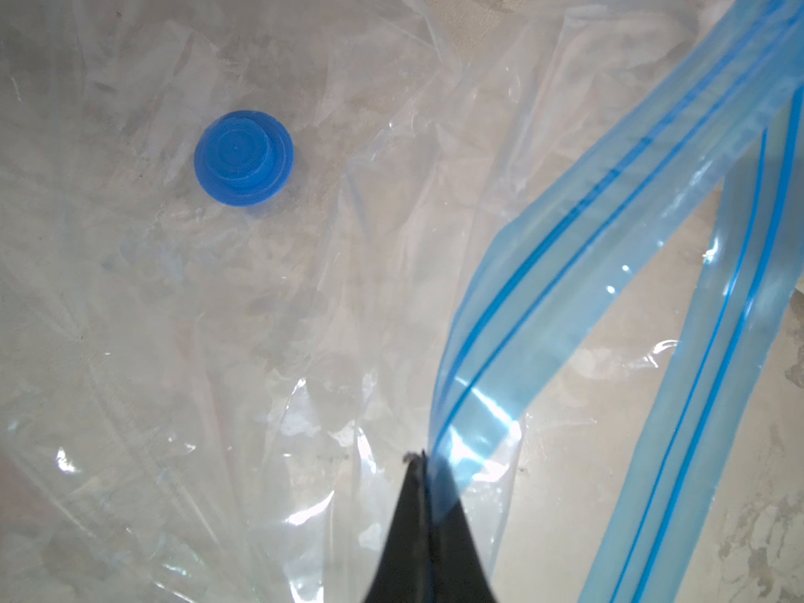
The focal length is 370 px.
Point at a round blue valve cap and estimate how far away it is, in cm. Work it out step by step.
Pixel: (245, 150)
Endpoints: (222, 202), (266, 114)
Size in the image = √((266 − 222)² + (202 − 114)²) = 98 px
Actual size ≈ 5.5 cm
Depth = focal length × actual size ÷ size in the image = 370 × 5.5 ÷ 98 = 20.8 cm
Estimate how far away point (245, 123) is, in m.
0.21
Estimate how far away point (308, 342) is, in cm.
23.0
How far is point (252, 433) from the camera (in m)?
0.22
